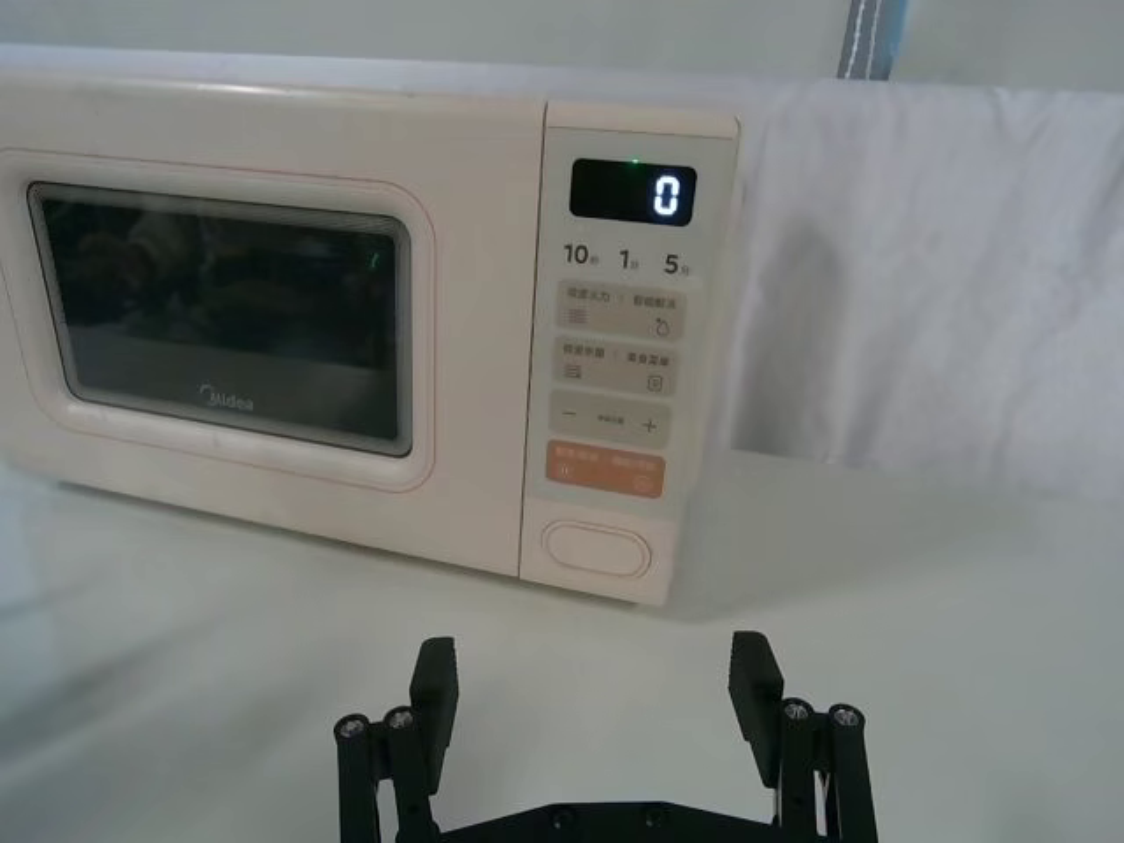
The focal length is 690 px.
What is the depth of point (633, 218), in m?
0.297
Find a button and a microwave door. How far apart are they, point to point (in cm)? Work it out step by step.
Button: at (596, 548), depth ≈ 36.1 cm
Microwave door: at (262, 141), depth ≈ 32.4 cm
Gap across the image ≈ 25.4 cm
Depth gap = 36.1 - 32.4 = 3.7 cm
Total distance = √(gap across the image² + depth gap²) = √(25.4² + 3.7²) = 25.7 cm
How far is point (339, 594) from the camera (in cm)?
37.6
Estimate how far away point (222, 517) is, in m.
0.436
